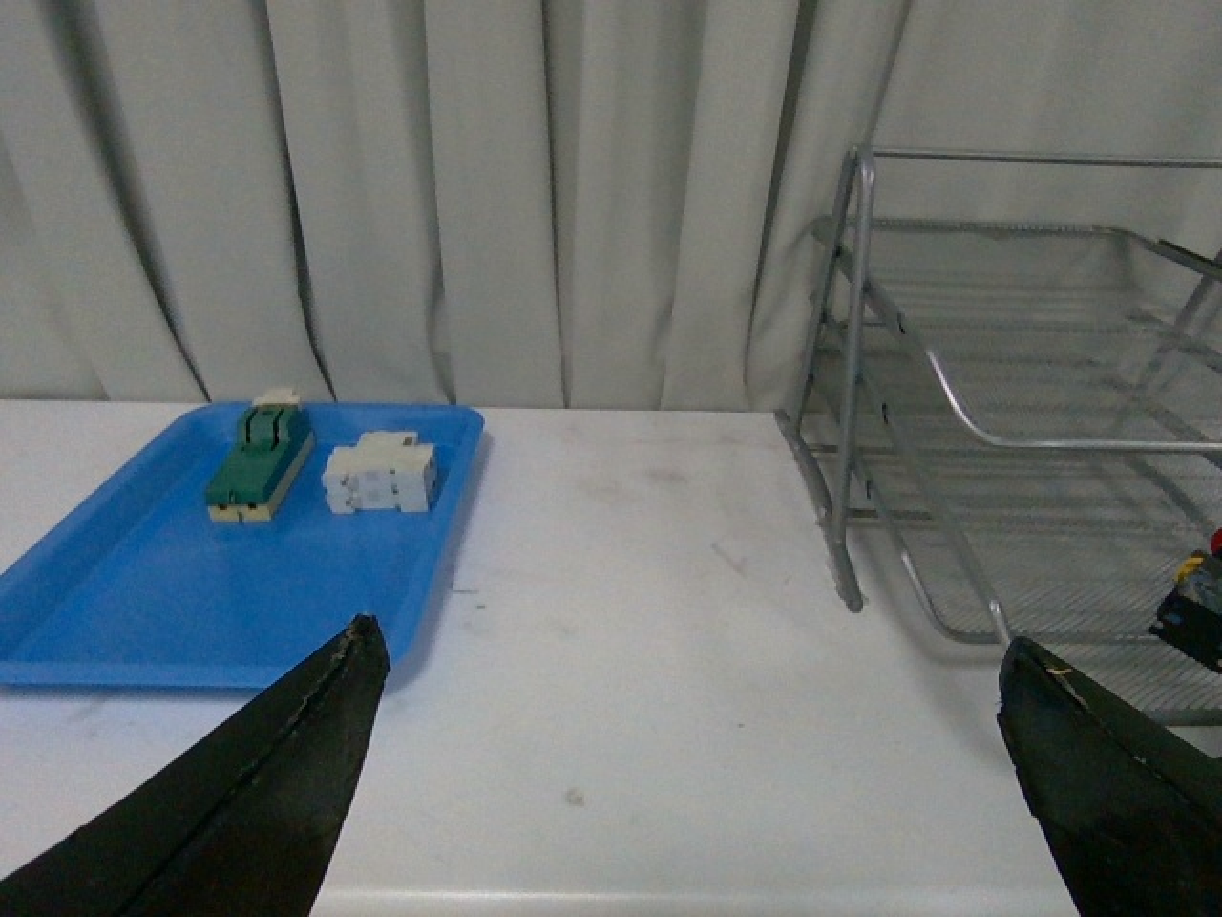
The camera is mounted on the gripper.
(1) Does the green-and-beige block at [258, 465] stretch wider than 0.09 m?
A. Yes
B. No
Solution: B
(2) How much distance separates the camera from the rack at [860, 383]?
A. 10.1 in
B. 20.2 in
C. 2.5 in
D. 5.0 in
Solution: B
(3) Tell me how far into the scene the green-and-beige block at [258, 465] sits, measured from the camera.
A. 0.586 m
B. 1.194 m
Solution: A
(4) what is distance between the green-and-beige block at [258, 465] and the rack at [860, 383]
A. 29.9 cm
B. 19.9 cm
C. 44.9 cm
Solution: C
